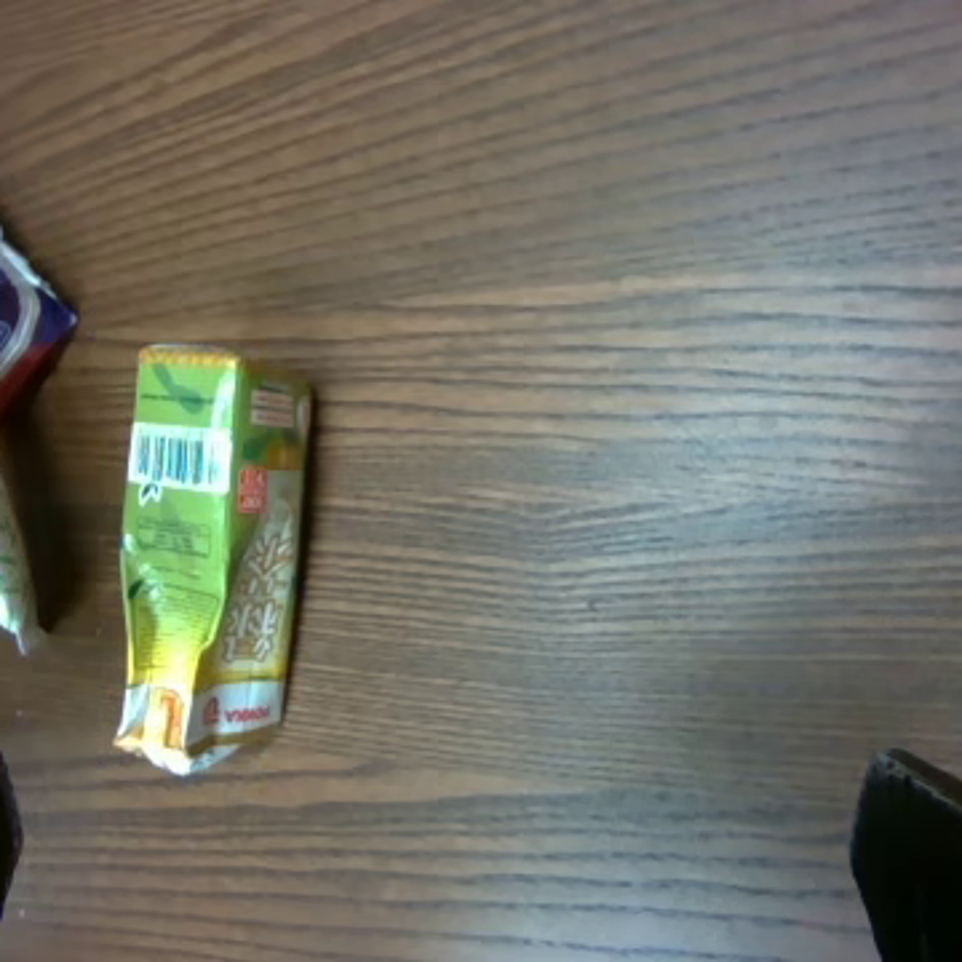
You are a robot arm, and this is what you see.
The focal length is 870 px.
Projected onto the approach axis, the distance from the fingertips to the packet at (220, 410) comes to 18.3 cm.
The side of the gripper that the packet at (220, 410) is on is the left.
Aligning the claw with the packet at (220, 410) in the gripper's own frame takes 6.7 cm left and 2.2 cm down.
